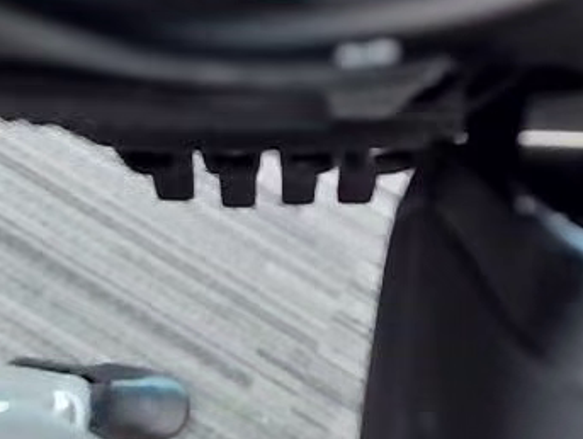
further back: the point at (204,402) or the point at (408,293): The point at (204,402)
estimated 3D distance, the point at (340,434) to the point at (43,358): 32.8 centimeters
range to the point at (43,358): 52.1 centimeters
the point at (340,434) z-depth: 56.6 centimeters
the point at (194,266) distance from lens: 57.9 centimeters
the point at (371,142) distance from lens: 5.8 centimeters
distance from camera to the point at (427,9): 4.3 centimeters
